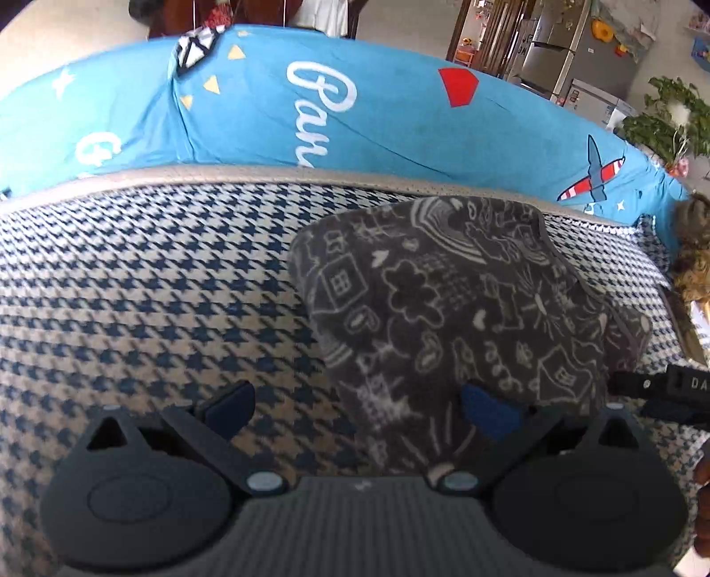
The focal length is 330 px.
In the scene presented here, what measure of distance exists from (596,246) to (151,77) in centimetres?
63.2

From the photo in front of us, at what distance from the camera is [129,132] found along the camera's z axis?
0.839 ft

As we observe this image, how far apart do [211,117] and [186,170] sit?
0.208 feet

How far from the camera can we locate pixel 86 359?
160mm

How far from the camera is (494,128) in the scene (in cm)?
40.2

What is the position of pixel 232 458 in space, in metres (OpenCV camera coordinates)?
(-0.028, 0.033, 0.064)

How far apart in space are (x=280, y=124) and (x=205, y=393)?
0.291 meters

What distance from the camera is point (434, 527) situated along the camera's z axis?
4.7 centimetres

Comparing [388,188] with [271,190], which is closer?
[271,190]

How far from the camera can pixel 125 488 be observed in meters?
0.047

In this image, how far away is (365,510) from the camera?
5.1 centimetres

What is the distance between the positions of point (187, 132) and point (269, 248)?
18.2 centimetres

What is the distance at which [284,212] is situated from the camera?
29.4cm

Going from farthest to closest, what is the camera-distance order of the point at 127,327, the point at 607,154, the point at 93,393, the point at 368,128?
the point at 607,154
the point at 368,128
the point at 127,327
the point at 93,393

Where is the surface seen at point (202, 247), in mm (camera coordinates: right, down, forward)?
(-129, -50, 244)

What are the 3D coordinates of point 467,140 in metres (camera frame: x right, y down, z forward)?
(0.144, -0.231, 0.399)

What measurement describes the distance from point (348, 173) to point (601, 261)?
37.1 centimetres

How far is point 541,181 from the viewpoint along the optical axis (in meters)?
0.474

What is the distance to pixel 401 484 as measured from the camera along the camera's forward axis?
5.8cm

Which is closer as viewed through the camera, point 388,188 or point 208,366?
point 208,366

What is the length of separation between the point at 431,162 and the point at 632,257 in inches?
15.83

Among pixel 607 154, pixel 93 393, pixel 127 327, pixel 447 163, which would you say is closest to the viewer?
pixel 93 393
